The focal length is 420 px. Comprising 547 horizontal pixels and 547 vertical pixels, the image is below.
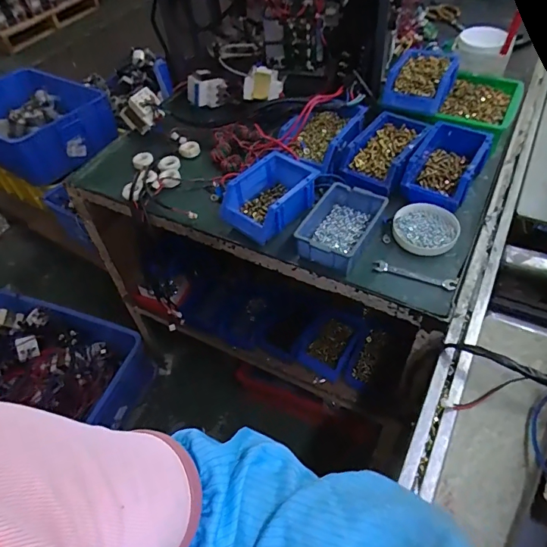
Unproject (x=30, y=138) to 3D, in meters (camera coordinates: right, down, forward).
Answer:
(-0.948, -0.528, 1.658)

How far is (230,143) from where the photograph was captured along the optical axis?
892mm

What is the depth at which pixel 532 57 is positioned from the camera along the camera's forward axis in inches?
43.44

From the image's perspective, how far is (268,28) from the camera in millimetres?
1053

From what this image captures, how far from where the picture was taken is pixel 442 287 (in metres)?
0.633

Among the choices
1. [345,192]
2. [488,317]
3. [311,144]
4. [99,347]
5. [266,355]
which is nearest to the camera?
[488,317]

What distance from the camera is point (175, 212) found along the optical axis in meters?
0.784

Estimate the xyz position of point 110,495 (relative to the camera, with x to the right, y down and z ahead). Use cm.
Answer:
(-7.7, 10.5, 20.1)

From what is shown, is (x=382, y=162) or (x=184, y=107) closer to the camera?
(x=382, y=162)

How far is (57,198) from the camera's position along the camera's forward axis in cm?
149.5

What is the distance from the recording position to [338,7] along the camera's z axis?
3.073 feet

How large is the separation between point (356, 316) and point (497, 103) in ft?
1.771

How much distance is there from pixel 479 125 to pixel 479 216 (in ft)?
0.602

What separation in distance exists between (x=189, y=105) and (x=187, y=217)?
0.421 metres

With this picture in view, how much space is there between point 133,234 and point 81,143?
3.122ft

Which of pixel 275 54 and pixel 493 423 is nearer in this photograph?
pixel 493 423

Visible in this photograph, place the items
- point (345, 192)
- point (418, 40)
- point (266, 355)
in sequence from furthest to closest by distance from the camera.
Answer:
point (418, 40)
point (266, 355)
point (345, 192)

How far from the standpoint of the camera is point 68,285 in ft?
5.770

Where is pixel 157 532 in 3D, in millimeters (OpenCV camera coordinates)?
(-63, 141, 231)

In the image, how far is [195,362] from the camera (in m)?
1.479

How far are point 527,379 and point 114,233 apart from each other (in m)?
0.880

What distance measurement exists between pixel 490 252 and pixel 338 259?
26.6cm

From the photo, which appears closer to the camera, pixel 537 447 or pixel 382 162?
pixel 537 447
